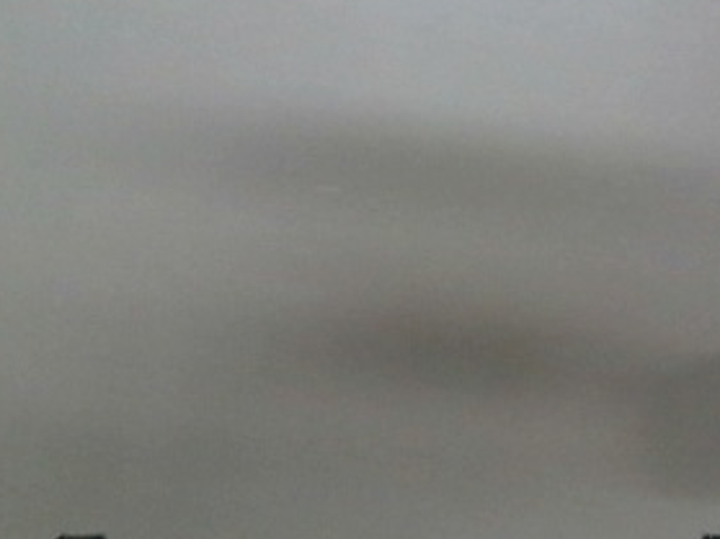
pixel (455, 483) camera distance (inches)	21.1
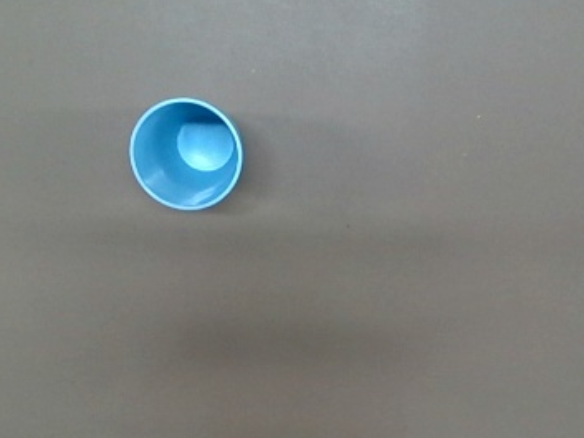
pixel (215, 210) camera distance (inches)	22.5
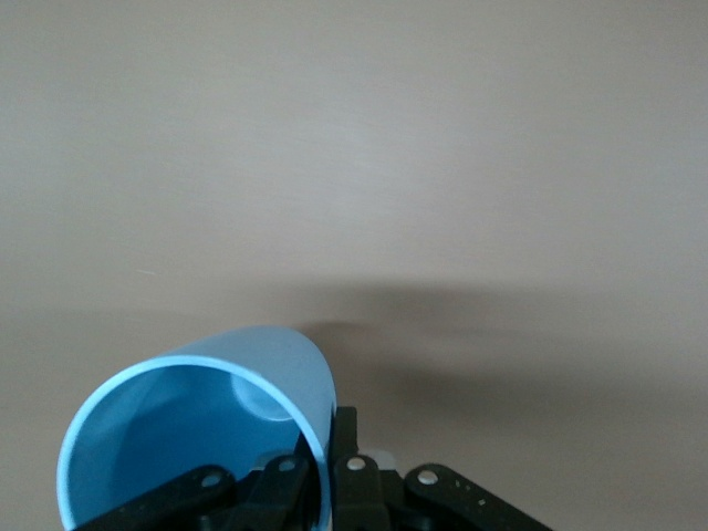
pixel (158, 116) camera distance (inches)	11.0
